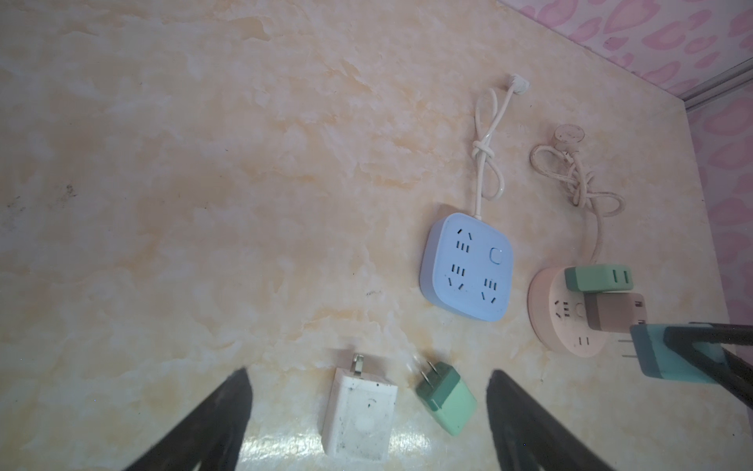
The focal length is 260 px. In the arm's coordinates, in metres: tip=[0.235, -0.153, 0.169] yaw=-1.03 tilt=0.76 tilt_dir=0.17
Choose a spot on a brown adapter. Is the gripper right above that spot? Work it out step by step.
Brown adapter: pixel (615, 311)
Where the gripper would land: (306, 336)
Error right in the image ≈ 0.327 m
Error up in the image ≈ 0.017 m
Image right, in the arm's axes = (cos(yaw), sin(yaw)) = (cos(-1.03), sin(-1.03)) = (0.515, -0.857)
Image up, in the arm's axes = (-sin(yaw), cos(yaw)) = (0.857, 0.515)
Move = error right × image right + error up × image up = 0.327 × (0.515, -0.857) + 0.017 × (0.857, 0.515) = (0.183, -0.271) m
Target = tip + move = (0.235, -0.153) + (0.183, -0.271) = (0.418, -0.424) m
Length of the move = √(0.183² + (-0.271)²) = 0.327 m
Lined up (within 0.02 m)? 0.327 ≥ 0.02, so no
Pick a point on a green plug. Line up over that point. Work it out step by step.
Green plug: pixel (445, 396)
Where the gripper would land: (306, 336)
Error right in the image ≈ 0.128 m
Error up in the image ≈ -0.053 m
Image right, in the arm's axes = (cos(yaw), sin(yaw)) = (cos(-1.03), sin(-1.03)) = (0.515, -0.857)
Image up, in the arm's axes = (-sin(yaw), cos(yaw)) = (0.857, 0.515)
Move = error right × image right + error up × image up = 0.128 × (0.515, -0.857) + (-0.053) × (0.857, 0.515) = (0.020, -0.137) m
Target = tip + move = (0.235, -0.153) + (0.020, -0.137) = (0.255, -0.290) m
Length of the move = √(0.020² + (-0.137)²) = 0.138 m
Lined up before moving (within 0.02 m)? 0.138 ≥ 0.02, so no
